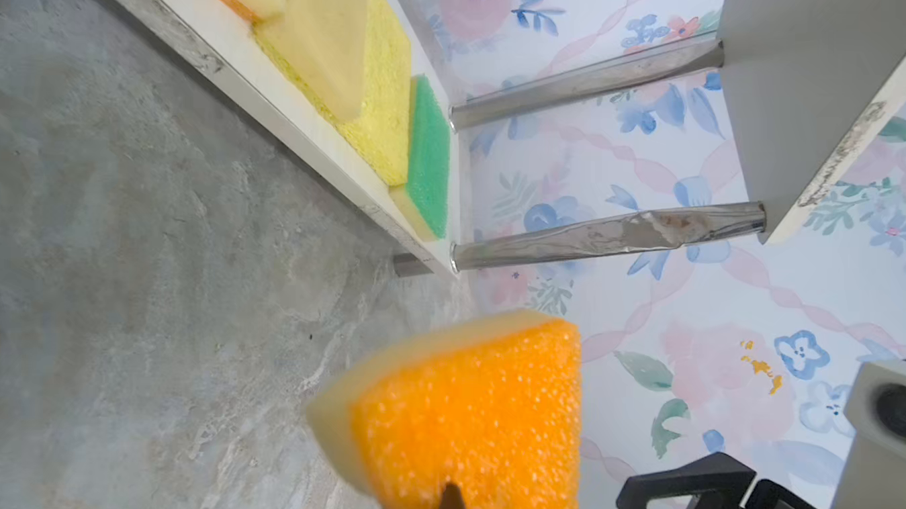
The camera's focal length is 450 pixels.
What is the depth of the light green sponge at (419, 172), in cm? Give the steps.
True span ≈ 12.5 cm
Edge pixels: (417, 234), (424, 76)
Span in the image = √((424 − 417)² + (234 − 76)²) = 158 px
Distance = focal length × true span ÷ span in the image = 450 × 12.5 ÷ 158 = 35.6 cm
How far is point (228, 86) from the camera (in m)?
0.208
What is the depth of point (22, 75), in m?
0.181
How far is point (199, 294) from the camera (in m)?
0.248
